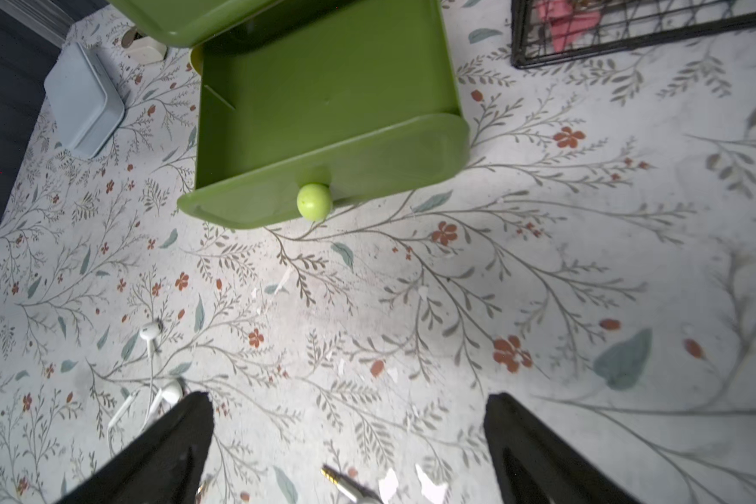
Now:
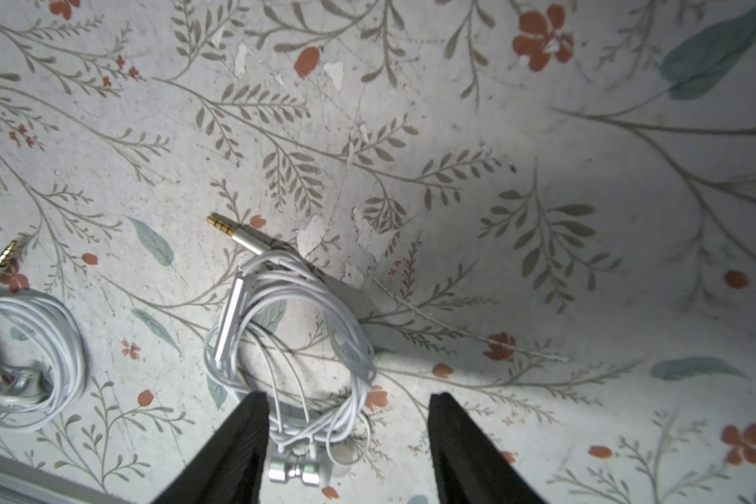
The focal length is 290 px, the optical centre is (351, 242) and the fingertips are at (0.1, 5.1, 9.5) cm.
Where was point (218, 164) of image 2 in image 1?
[328, 429]
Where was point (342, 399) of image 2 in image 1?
out of view
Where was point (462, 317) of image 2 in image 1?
out of view
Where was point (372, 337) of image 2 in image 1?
out of view
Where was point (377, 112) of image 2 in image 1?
[421, 397]
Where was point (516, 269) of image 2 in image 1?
out of view
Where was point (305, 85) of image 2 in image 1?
[377, 381]
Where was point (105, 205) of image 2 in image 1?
[260, 455]
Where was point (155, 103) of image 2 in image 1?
[294, 391]
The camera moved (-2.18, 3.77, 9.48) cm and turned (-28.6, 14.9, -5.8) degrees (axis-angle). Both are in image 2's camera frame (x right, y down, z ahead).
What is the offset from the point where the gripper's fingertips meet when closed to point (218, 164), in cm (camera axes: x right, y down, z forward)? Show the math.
Match in image 1: (328, 429)
Lens distortion: small, but non-square pixels can throw off triangulation
Estimated depth ≈ 11.9 cm
Right of the camera ≈ -5.4 cm
Down from the camera ≈ -3.0 cm
From the fingertips = (right, down, depth) − fingertips = (-5.4, -3.0, 11.9) − (0.1, 5.1, 9.5) = (-5.5, -8.1, 2.4) cm
Between the fingers? no
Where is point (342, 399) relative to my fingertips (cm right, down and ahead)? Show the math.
Match in image 1: out of view, so can't triangulate
Estimated depth ≈ 13.2 cm
Right of the camera ≈ -0.4 cm
Down from the camera ≈ 6.7 cm
From the fingertips = (right, down, depth) − fingertips = (-0.4, 6.7, 13.2) − (0.1, 5.1, 9.5) = (-0.5, 1.6, 3.7) cm
Between the fingers? no
